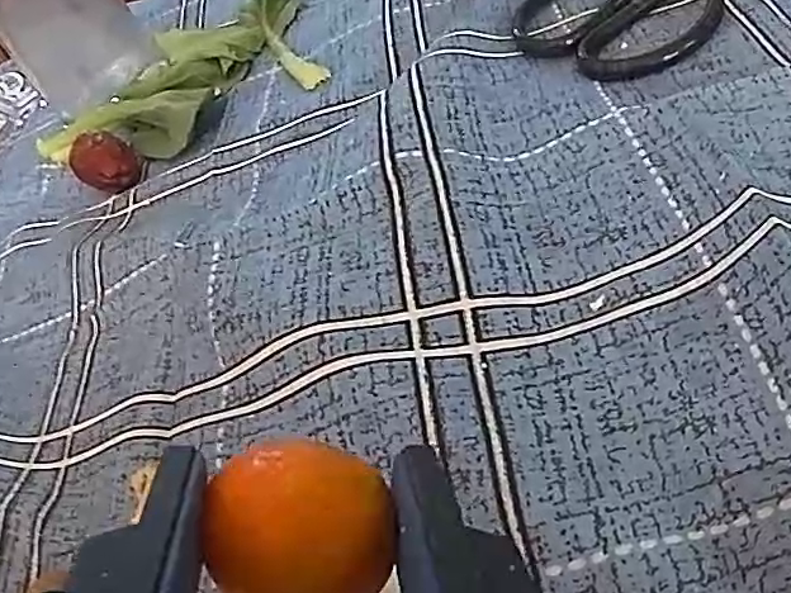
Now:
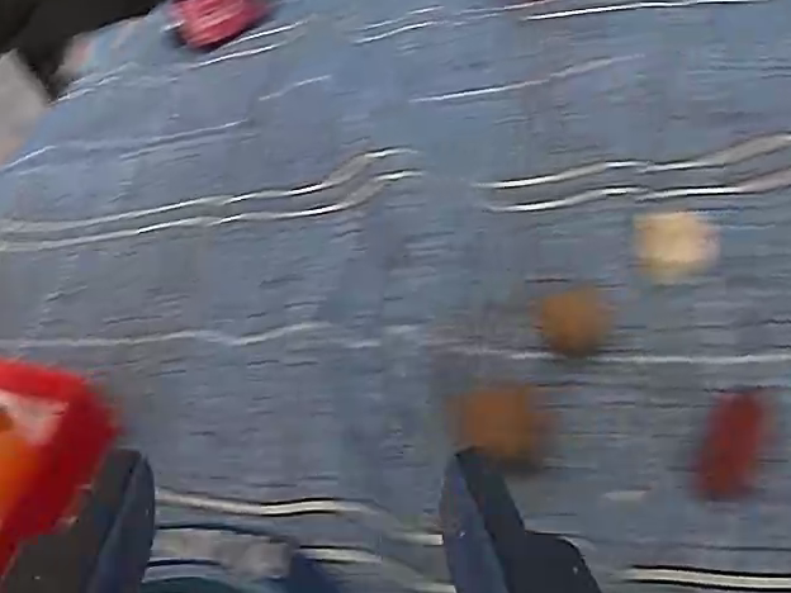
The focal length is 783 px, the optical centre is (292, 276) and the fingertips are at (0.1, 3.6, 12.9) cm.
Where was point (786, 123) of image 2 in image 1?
[300, 314]
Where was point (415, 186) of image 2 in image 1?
out of view
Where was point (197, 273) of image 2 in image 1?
out of view
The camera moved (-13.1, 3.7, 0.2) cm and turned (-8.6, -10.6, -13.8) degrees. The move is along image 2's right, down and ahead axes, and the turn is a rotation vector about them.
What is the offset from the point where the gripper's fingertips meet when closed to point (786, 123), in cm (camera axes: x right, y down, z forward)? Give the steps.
In image 1: (300, 314)
Lens distortion: too large to triangulate
Depth by eye ≈ 23.9 cm
Right of the camera ≈ 18.0 cm
Down from the camera ≈ -5.6 cm
From the fingertips = (right, down, depth) − fingertips = (18.0, -5.6, 23.9) − (0.1, 3.6, 12.9) = (17.9, -9.2, 11.0) cm
Between the fingers? no
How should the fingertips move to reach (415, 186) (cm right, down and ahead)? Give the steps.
In image 1: out of view, so can't triangulate
Depth by eye ≈ 31.1 cm
Right of the camera = (x − centre x) × depth ÷ focal length = (415 − 292) × 31.1 ÷ 783 = 4.9 cm
Down from the camera = (y − centre y) × depth ÷ focal length = (186 − 276) × 31.1 ÷ 783 = -3.6 cm
From the fingertips = (right, down, depth) − fingertips = (4.9, -3.6, 31.1) − (0.1, 3.6, 12.9) = (4.8, -7.2, 18.2) cm
Between the fingers? no
